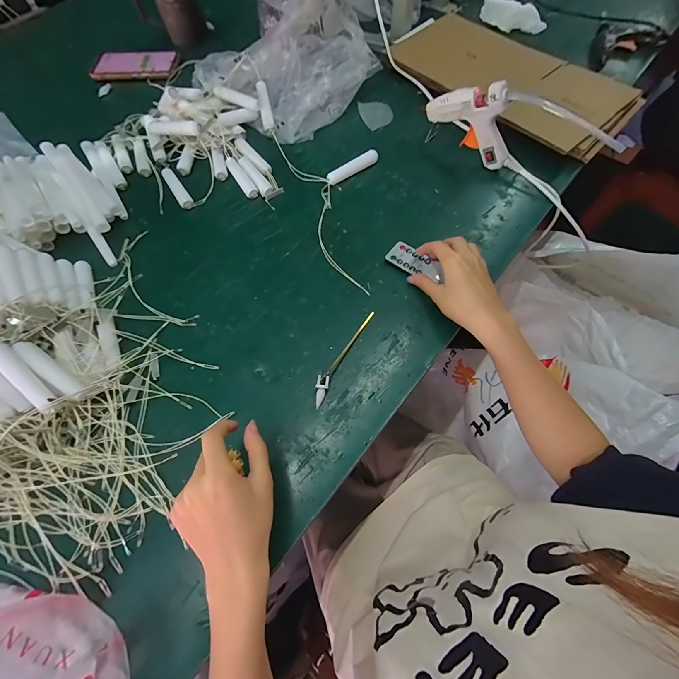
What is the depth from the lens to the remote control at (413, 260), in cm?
44.6
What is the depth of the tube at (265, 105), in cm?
56.1
